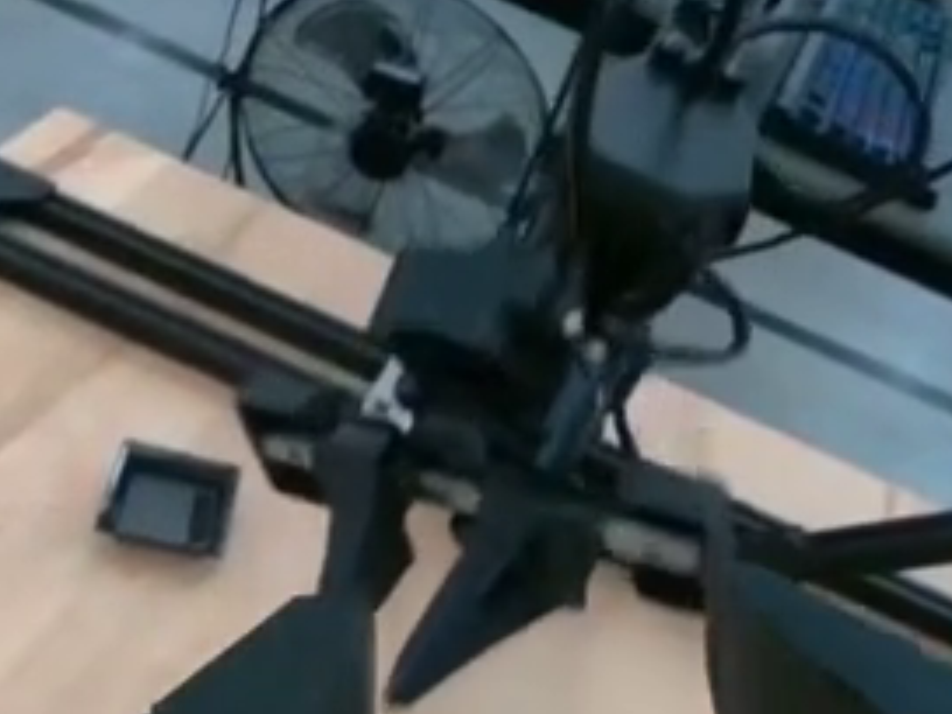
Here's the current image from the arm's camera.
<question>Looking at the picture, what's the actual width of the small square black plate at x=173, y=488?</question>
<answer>Around 62 mm across.</answer>
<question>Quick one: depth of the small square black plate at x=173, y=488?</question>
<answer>Roughly 576 mm.</answer>
